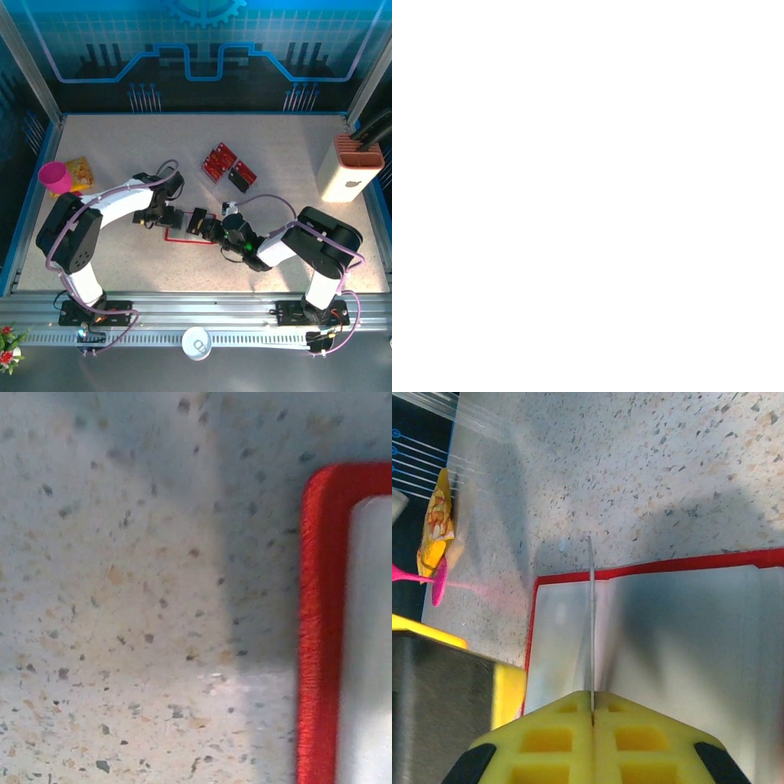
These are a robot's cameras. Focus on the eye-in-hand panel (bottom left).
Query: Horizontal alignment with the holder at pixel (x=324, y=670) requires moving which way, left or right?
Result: right
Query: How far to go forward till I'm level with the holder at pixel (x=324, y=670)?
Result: 19 mm
